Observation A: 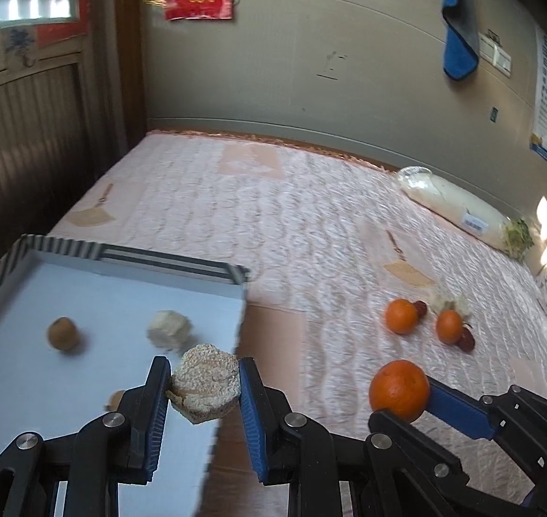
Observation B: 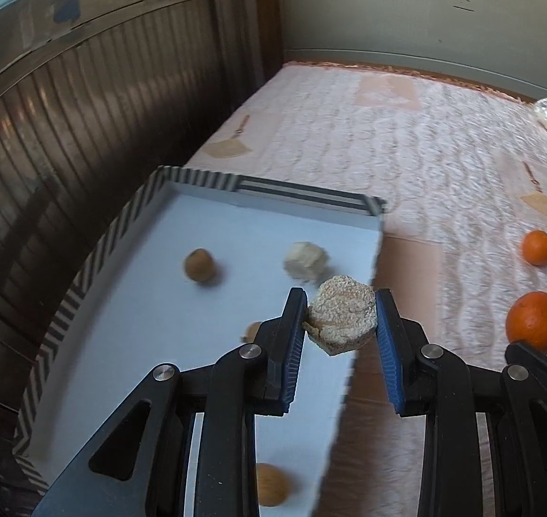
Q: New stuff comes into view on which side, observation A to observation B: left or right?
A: left
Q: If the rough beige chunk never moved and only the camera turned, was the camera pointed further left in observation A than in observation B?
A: no
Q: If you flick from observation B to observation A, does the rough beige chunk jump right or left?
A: left
